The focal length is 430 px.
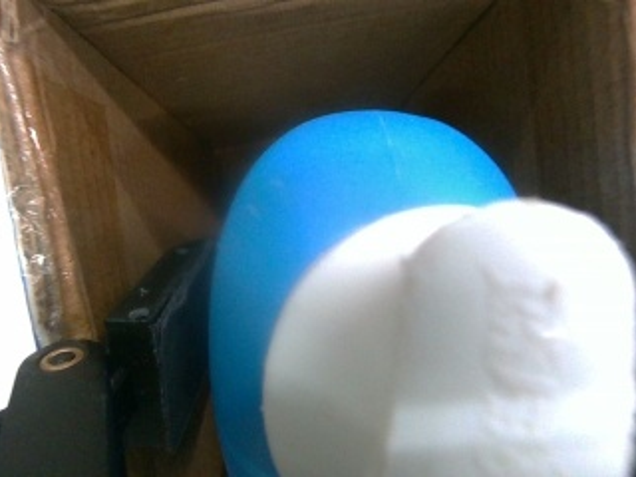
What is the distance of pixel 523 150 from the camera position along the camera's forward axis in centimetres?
10.1

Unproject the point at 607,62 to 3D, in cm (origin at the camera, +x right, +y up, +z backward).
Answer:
(4.9, 3.0, -7.3)

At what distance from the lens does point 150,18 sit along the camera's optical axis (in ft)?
0.26

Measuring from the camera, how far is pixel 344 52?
102 mm

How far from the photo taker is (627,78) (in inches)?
2.76

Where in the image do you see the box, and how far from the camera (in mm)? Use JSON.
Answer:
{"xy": [285, 60], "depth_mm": 111}

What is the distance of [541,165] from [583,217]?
0.02 m

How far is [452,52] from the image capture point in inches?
4.77

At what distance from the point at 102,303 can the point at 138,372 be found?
0.01m

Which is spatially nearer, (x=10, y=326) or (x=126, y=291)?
(x=126, y=291)

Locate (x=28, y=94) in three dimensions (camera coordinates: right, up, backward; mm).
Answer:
(-44, 22, -64)

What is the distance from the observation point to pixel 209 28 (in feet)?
0.29

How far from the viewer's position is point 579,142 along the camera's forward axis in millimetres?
82

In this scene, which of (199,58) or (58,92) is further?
(199,58)

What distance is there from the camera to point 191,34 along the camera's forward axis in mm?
90

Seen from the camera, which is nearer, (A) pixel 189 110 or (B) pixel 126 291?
(B) pixel 126 291

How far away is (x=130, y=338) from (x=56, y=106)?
4.1 centimetres
